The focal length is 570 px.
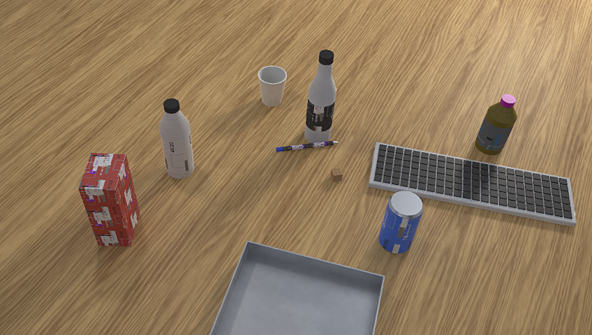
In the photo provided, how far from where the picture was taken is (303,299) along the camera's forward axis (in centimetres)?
104.2

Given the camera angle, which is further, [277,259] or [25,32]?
[25,32]

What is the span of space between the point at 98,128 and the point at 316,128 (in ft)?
1.64

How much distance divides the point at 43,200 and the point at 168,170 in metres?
0.26

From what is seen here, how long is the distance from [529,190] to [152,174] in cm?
81.1

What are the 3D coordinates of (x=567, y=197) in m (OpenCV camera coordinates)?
(0.580, 0.063, 1.226)

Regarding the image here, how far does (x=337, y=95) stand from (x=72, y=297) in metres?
0.77

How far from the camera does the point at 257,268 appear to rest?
1.08 meters

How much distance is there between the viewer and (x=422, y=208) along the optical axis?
3.438ft

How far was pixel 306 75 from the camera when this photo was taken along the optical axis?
148.0 cm

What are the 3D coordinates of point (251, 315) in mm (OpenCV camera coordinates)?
(-79, 262, 1016)

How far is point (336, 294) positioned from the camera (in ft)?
3.45

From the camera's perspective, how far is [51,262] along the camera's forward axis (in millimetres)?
1069

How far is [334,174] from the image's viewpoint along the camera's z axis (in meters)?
1.23

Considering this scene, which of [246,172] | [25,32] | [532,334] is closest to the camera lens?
[532,334]

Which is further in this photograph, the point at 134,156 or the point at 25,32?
the point at 25,32

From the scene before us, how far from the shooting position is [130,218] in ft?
3.57

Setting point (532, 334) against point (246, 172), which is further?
point (246, 172)

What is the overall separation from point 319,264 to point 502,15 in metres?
1.08

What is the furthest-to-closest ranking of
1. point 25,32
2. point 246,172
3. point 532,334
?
point 25,32 > point 246,172 > point 532,334

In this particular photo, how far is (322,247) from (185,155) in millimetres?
338

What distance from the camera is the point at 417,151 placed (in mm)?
1294

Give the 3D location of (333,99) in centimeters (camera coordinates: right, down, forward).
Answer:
(8.0, -14.6, 123.0)
